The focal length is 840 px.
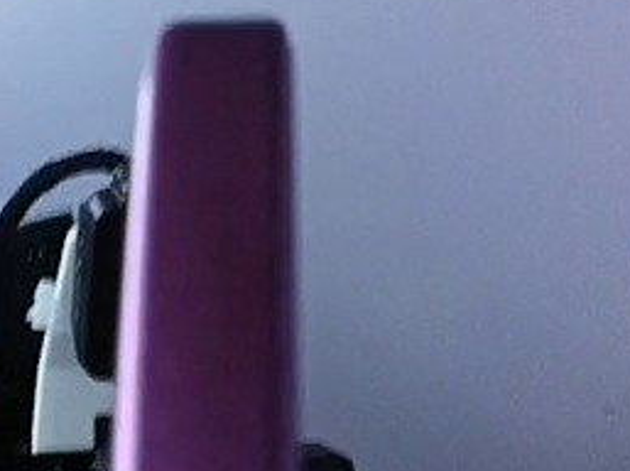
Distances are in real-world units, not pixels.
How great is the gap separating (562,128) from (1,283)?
0.602 meters

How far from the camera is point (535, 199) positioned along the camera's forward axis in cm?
76.0

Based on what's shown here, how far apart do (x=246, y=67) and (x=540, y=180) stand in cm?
70.5

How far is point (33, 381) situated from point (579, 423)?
0.683 m

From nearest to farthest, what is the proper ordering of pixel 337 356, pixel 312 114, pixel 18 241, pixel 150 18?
pixel 18 241 → pixel 150 18 → pixel 312 114 → pixel 337 356

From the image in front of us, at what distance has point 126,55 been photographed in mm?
643

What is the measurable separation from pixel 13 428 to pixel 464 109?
529 millimetres

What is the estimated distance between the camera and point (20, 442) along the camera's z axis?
0.971ft

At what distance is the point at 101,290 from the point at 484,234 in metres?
0.591

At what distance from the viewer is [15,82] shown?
625mm

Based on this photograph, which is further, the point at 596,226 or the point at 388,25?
the point at 596,226

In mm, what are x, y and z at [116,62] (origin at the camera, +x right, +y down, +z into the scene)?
(-155, -137, 642)

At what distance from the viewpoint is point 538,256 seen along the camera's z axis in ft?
2.534

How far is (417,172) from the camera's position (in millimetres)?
725

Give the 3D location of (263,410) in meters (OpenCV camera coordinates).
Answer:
(-0.004, 0.015, 0.071)

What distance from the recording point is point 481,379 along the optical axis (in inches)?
30.85

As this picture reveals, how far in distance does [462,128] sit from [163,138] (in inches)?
26.24

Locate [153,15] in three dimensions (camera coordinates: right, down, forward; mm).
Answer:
(-126, -174, 642)

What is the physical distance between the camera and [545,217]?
0.766 metres

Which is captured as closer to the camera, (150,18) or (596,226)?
(150,18)

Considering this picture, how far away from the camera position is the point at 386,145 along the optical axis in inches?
28.08

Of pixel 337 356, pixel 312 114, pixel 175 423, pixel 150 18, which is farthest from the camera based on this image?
pixel 337 356

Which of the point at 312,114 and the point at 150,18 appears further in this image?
the point at 312,114
